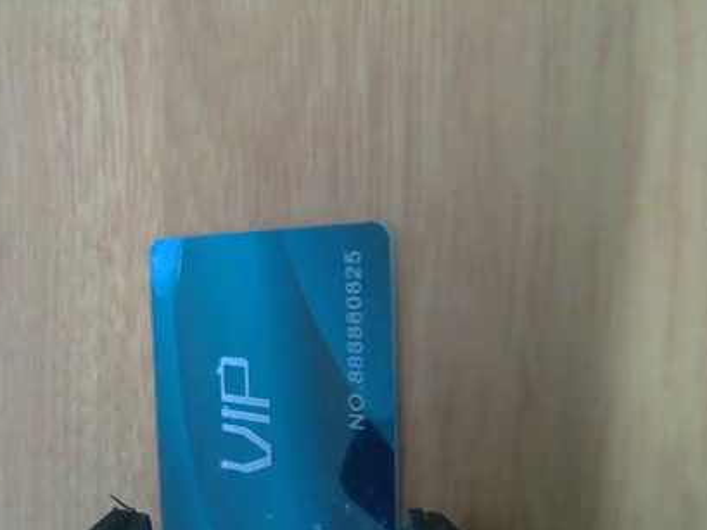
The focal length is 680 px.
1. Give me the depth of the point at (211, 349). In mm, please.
120
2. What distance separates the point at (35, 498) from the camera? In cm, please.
15.6
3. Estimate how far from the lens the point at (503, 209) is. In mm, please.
91
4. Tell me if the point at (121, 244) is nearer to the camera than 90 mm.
No
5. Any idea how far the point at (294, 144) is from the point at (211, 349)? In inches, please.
1.6
